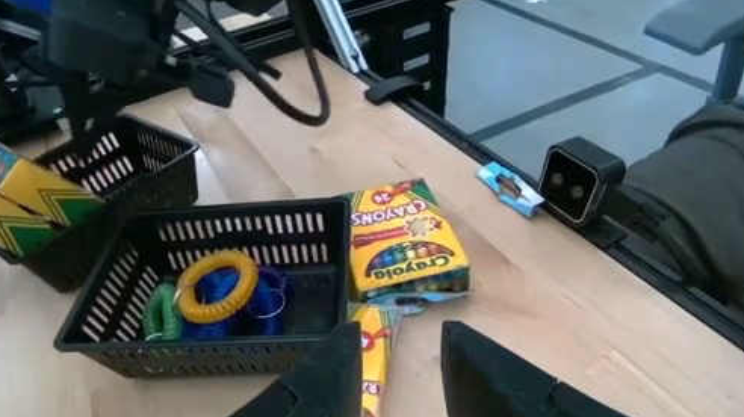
The along-axis distance from the fingertips to the small packet at (377, 318) works out to 6.5in.
Ignoring sideways offset, the yellow-green crayon box at (407, 257) is ahead of the fingertips along the gripper's axis by 8.0in.
The lateral shift required before the jaws line up with the yellow-green crayon box at (407, 257) is 0.8in right.
